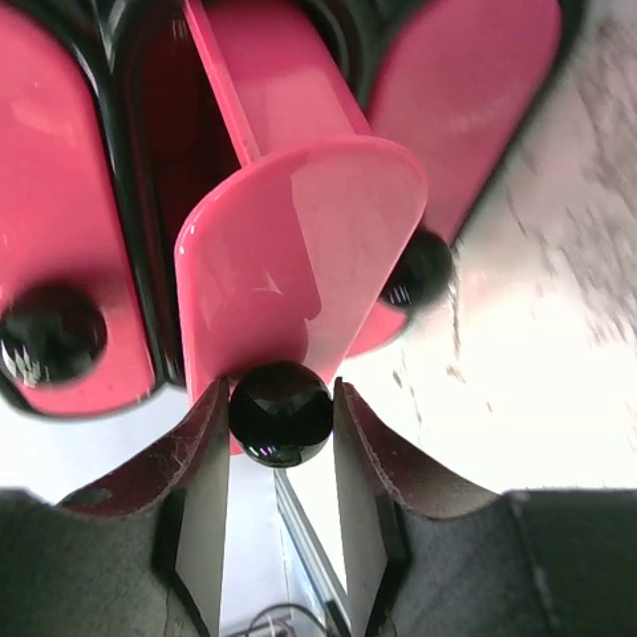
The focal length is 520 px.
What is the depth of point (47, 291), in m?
0.147
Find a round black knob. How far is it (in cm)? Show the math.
Position in the image: (282, 404)
Edge pixels: (280, 362), (280, 467)
Size in the image = 467 - 362 = 105 px
Real size ~ 2.9 cm
Distance = focal length * real size / size in the image = 520 * 2.9 / 105 = 14.4 cm
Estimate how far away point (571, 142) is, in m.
0.147
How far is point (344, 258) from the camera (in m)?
0.111
